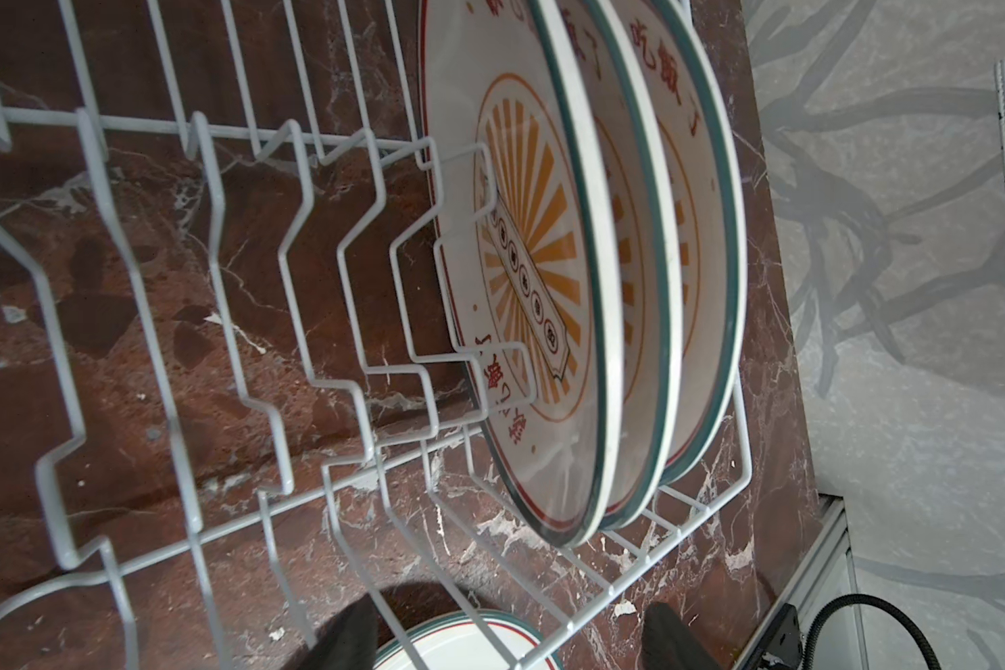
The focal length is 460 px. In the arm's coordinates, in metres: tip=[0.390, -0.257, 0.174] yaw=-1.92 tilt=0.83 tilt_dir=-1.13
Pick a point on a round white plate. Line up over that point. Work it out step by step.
Round white plate: at (680, 78)
Where the gripper would land: (300, 507)
Gap right in the image ≈ 0.052 m
Gap up in the image ≈ 0.130 m
Image right, in the arm's axes = (cos(yaw), sin(yaw)) = (cos(-1.92), sin(-1.92)) = (-0.342, -0.940)
Image up, in the arm's axes = (-sin(yaw), cos(yaw)) = (0.940, -0.342)
Move = gap right × image right + gap up × image up = 0.052 × (-0.342, -0.940) + 0.130 × (0.940, -0.342) = (0.104, -0.093) m
New position = tip + move = (0.390, -0.257) + (0.104, -0.093) = (0.494, -0.350) m
Distance to move = √(0.104² + (-0.093)²) = 0.140 m
Lined up to begin with (within 0.02 m)? 0.140 ≥ 0.02, so no
